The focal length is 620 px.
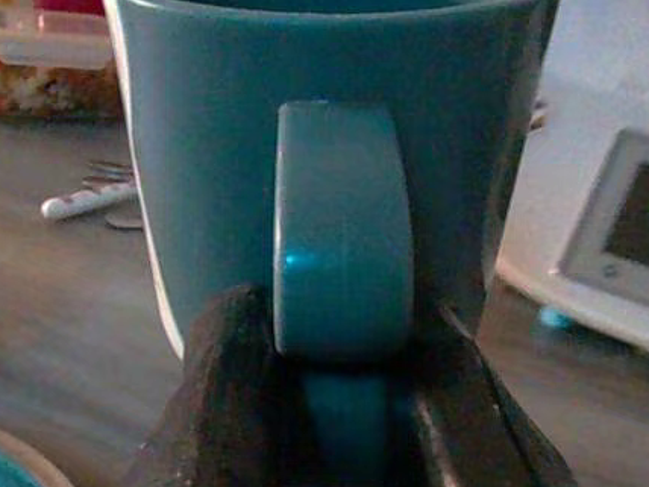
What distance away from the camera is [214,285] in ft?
0.36

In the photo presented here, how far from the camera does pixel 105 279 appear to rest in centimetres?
29.9

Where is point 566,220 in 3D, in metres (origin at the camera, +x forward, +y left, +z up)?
(0.309, -0.118, 0.011)

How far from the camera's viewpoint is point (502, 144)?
0.11 metres

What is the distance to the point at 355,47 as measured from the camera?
8.6cm

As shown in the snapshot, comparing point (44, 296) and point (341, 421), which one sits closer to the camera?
point (341, 421)

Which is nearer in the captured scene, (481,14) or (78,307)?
(481,14)

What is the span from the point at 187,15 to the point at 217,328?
4.5cm

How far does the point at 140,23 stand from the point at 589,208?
0.26 meters

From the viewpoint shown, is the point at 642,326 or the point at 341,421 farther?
the point at 642,326

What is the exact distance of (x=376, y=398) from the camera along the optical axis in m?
0.07

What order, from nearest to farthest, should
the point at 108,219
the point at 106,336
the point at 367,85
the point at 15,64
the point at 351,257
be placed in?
the point at 351,257 < the point at 367,85 < the point at 106,336 < the point at 108,219 < the point at 15,64

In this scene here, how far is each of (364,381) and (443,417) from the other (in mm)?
11

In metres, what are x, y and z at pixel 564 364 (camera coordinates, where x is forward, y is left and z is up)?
(0.294, -0.113, -0.058)

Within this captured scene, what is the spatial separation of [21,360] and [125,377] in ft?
0.14

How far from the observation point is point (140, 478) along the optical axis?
0.06m

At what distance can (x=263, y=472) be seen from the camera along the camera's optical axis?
0.197ft

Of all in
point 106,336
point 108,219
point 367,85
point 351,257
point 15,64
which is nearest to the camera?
point 351,257

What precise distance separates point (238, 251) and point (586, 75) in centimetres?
28.3

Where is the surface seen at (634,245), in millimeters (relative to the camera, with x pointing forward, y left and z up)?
(295, -144, -1)

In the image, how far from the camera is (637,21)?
0.33 metres

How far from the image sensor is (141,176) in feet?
0.38

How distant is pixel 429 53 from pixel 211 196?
40 millimetres
